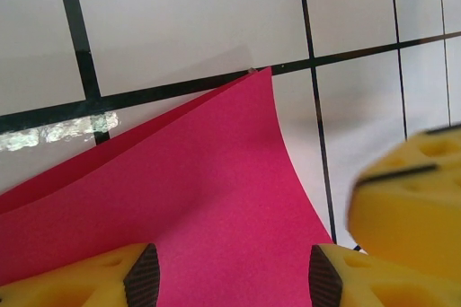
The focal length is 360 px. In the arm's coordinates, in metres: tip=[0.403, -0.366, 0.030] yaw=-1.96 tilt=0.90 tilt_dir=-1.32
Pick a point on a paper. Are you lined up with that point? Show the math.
Paper: pixel (204, 219)
Spot straight below the gripper: (190, 245)
Gap right in the picture: about 0.005 m
Gap up in the picture: about 0.006 m
Picture right, in the arm's axes = (cos(yaw), sin(yaw)) = (cos(-1.96), sin(-1.96)) = (-0.379, -0.925)
Picture up, in the arm's axes = (-sin(yaw), cos(yaw)) = (0.925, -0.379)
Move = gap right * picture right + gap up * picture up = 0.005 * (-0.379, -0.925) + 0.006 * (0.925, -0.379) = (0.004, -0.007) m
New position = tip + move = (0.403, -0.366) + (0.004, -0.007) = (0.407, -0.373) m
Length of the move = sqrt(0.004^2 + (-0.007)^2) = 0.008 m
Lined up (within 0.02 m)? 0.008 < 0.02, so yes
